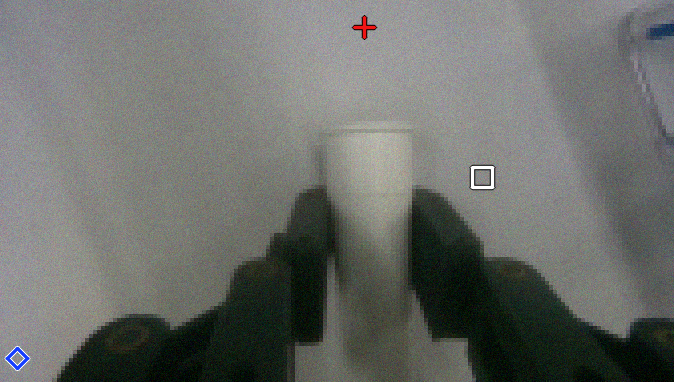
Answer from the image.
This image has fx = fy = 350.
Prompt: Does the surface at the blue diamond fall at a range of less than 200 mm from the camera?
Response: Yep.

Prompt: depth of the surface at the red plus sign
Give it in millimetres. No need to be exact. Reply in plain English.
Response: From the lens, the surface at the red plus sign is about 110 mm away.

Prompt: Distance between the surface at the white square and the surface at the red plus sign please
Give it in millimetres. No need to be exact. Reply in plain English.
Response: Taking depth into account, the surface at the white square and the surface at the red plus sign are 61 mm apart.

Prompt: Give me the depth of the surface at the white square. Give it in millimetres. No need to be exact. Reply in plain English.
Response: The surface at the white square is at a depth of 111 mm.

